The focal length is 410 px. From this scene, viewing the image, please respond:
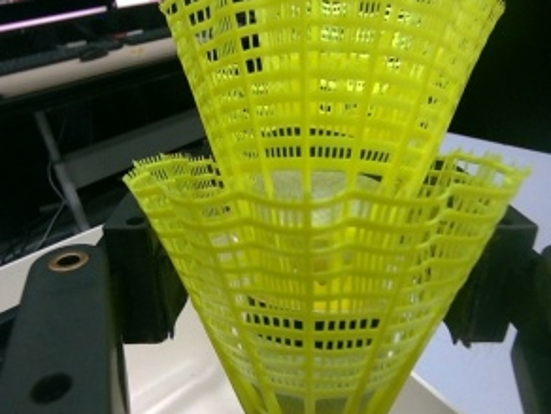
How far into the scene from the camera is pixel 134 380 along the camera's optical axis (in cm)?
31.4

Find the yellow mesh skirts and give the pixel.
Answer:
[316,210]

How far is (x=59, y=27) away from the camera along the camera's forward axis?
54.88 inches

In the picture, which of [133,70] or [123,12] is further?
[123,12]

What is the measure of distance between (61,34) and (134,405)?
4.833 feet

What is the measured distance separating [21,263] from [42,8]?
1423 mm

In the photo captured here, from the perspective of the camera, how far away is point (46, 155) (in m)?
1.484

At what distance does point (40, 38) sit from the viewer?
1.366 m

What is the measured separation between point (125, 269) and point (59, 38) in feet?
5.329

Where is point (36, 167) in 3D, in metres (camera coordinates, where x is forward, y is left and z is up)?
(1.476, 0.870, 0.145)

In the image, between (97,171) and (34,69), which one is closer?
(34,69)

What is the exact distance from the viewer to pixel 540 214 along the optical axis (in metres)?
0.477

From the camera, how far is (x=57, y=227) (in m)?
1.674

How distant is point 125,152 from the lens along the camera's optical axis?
1.698 meters

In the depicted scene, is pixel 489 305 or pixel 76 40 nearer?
pixel 489 305

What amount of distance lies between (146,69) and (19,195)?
77.4 centimetres

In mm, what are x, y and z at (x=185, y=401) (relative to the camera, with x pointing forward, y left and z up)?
(315, 69, -150)

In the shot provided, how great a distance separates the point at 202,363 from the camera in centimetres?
33.7
